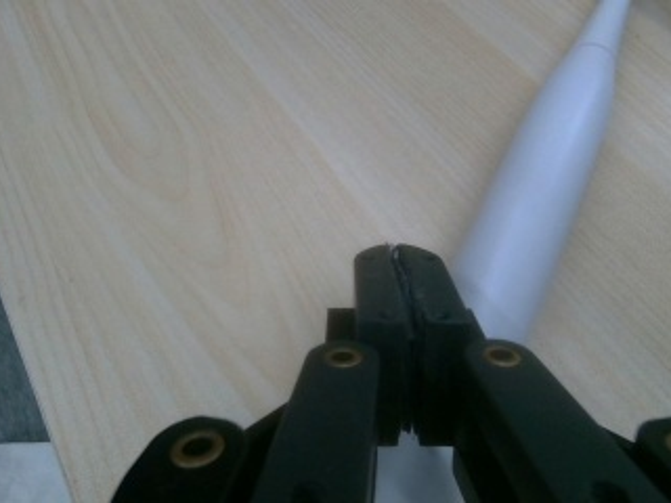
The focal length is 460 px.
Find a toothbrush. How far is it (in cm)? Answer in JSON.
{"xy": [508, 256], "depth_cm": 12.1}
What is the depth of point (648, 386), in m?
0.122
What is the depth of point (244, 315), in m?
0.135
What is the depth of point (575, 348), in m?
0.127
